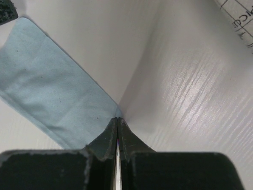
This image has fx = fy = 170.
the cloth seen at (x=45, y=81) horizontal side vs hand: Left
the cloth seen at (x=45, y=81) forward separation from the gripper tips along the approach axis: 3.7 centimeters
